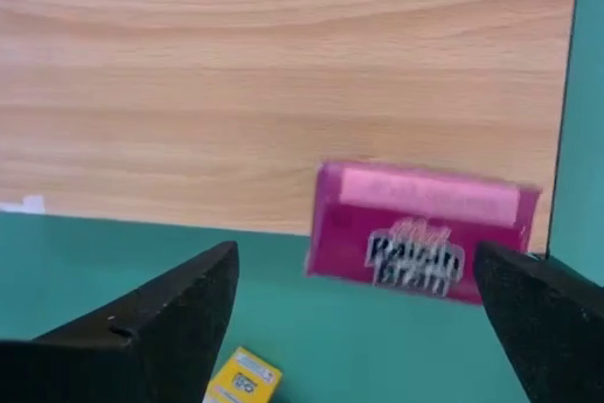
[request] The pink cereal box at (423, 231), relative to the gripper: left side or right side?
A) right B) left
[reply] A) right
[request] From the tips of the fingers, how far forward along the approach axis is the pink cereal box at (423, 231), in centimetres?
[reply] 1.8 cm
